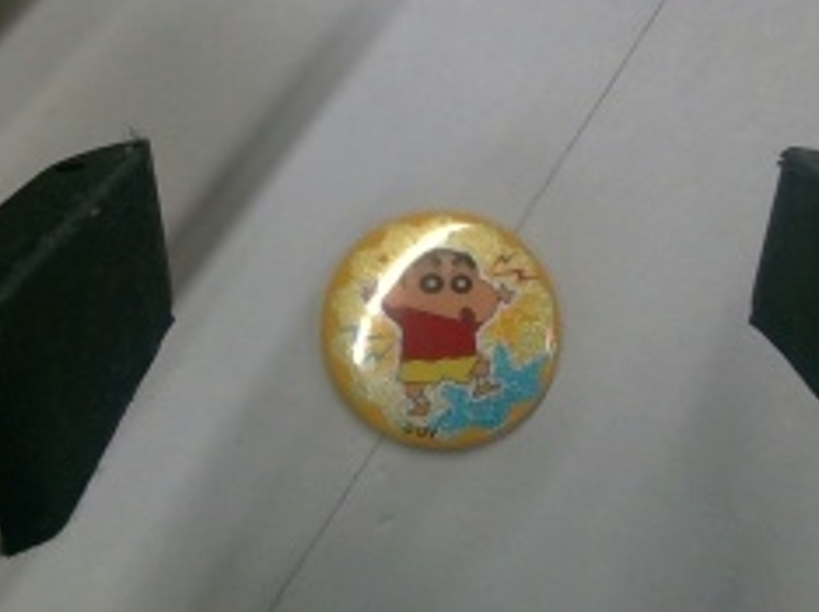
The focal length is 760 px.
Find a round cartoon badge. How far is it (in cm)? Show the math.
Position in the image: (442, 302)
Opposite edges: (323, 330), (558, 330)
Apparent size = 558 − 323 = 235 px
True size ≈ 4.3 cm
Depth = focal length × true size ÷ apparent size = 760 × 4.3 ÷ 235 = 13.9 cm
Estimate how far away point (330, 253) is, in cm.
15.0
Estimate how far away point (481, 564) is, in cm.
13.2
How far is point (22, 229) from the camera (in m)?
0.077
